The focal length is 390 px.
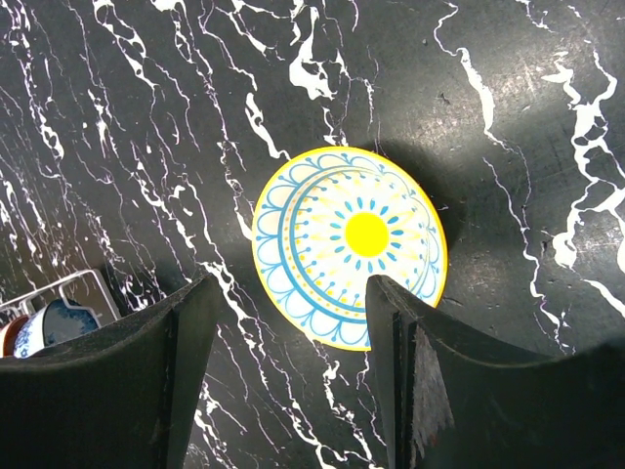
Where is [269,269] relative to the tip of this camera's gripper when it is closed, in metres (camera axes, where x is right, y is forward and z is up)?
(-0.021, 0.105, -0.004)

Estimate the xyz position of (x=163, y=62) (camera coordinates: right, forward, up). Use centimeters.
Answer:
(-12.4, 31.4, 14.5)

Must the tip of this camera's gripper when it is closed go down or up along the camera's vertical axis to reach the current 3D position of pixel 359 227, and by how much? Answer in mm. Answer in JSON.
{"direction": "up", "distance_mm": 24}

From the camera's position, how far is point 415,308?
4.09 inches

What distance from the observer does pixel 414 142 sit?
0.241m

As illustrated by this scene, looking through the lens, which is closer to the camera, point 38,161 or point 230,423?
point 230,423

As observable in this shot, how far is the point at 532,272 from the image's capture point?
0.750 feet

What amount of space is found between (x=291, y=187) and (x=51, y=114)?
324mm

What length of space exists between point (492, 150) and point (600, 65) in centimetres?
6.2

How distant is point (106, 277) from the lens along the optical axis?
42.9 cm

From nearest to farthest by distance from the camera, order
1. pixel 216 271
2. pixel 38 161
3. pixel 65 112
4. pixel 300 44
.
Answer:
pixel 300 44 < pixel 216 271 < pixel 65 112 < pixel 38 161

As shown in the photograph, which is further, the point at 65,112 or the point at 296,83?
the point at 65,112

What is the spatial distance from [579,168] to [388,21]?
0.137 meters

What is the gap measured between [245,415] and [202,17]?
357 millimetres

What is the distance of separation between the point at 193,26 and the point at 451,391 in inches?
12.42

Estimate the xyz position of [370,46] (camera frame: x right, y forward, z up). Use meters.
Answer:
(0.036, 0.237, 0.119)

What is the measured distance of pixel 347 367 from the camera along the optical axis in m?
0.309

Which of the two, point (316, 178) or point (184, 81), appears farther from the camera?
point (184, 81)

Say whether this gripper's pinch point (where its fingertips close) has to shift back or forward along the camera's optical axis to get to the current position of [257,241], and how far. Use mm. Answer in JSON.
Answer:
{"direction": "forward", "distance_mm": 99}

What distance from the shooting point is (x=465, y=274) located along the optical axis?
0.247 metres

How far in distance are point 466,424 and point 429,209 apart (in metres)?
0.140

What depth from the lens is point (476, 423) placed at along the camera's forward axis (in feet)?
0.203

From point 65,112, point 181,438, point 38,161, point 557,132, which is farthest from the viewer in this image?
point 38,161

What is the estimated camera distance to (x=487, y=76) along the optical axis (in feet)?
0.699

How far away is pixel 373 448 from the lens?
31.9cm

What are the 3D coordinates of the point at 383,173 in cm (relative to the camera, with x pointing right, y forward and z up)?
(3.9, 21.1, 3.6)

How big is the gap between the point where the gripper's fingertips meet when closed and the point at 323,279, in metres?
0.122
